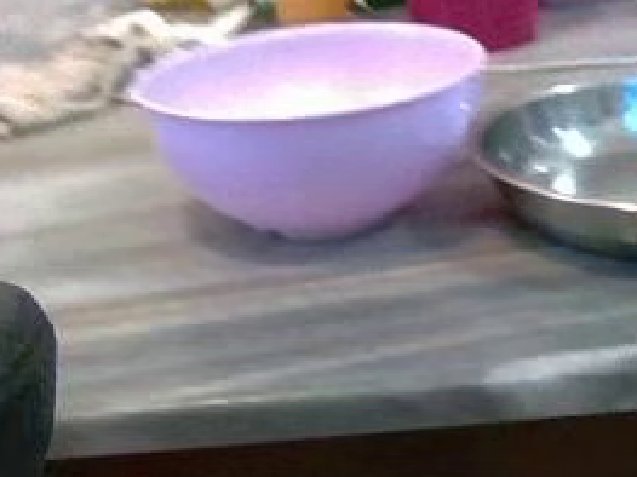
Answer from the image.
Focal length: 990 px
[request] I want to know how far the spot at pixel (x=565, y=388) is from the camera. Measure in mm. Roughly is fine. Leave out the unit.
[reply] 302
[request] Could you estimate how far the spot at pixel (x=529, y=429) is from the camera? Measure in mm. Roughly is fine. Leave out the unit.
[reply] 307
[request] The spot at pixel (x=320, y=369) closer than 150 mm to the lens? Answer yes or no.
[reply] no
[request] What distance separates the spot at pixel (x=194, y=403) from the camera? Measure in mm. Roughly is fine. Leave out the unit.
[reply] 306
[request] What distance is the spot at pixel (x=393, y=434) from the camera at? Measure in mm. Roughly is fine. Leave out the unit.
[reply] 308
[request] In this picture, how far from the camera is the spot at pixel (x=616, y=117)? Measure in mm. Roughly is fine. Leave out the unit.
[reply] 440
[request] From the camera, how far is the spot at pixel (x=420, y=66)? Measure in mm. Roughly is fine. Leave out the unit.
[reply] 435
